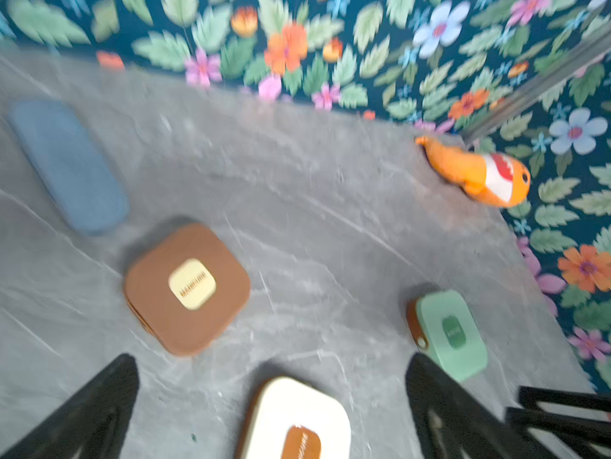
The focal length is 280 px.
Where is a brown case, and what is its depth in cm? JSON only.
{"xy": [188, 288], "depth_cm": 28.9}
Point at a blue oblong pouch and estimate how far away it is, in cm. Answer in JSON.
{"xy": [68, 167], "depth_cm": 28.8}
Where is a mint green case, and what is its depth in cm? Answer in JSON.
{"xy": [451, 333], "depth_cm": 41.0}
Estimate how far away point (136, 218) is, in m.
0.325
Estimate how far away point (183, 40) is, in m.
0.414
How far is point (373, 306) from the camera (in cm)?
40.7
